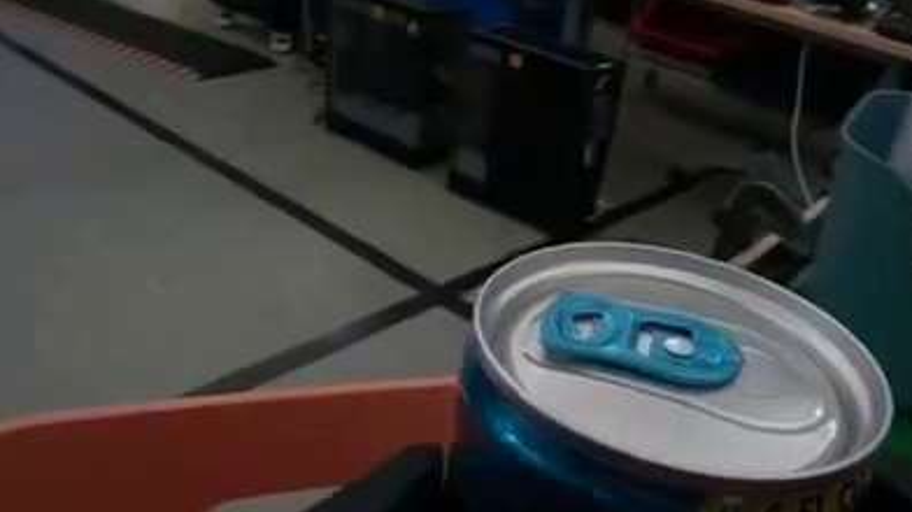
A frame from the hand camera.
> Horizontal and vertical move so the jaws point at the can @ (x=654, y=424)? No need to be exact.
right 1 millimetre; up 18 millimetres
